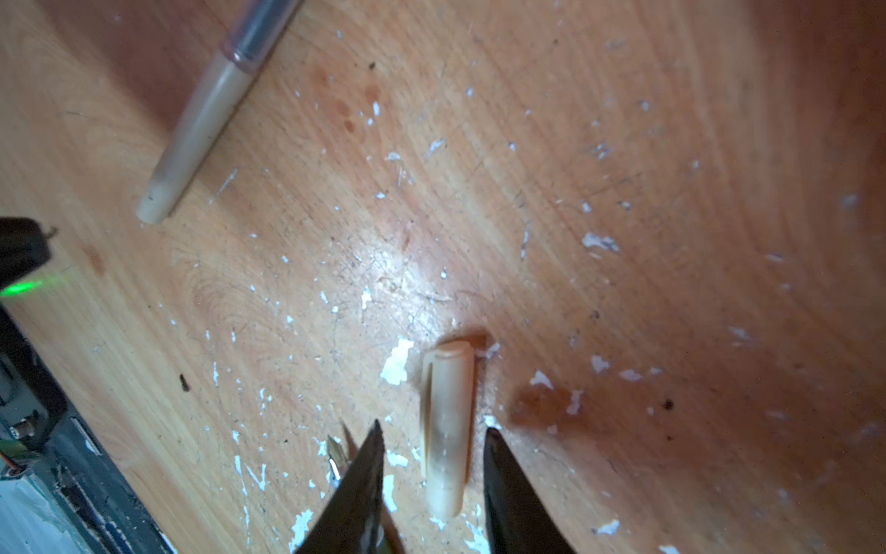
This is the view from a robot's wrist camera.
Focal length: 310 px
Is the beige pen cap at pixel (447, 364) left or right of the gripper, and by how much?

right: 0.6 centimetres

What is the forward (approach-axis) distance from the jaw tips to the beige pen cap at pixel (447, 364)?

about 1.1 centimetres

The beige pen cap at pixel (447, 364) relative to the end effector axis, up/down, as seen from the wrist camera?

up: 2.0 centimetres

